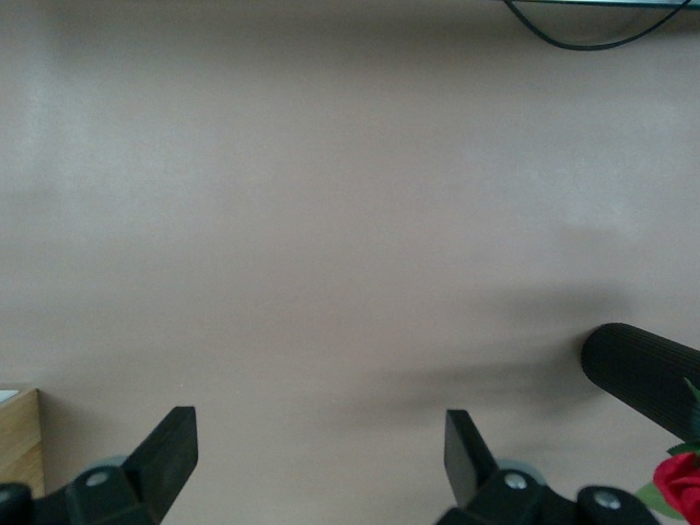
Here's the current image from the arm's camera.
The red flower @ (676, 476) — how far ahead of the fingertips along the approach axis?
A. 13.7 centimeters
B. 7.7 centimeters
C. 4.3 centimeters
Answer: A.
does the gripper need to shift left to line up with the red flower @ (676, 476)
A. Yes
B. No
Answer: B.
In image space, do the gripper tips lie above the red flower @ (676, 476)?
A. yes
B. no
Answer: A.
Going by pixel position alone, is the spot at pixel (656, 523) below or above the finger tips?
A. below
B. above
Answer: A.
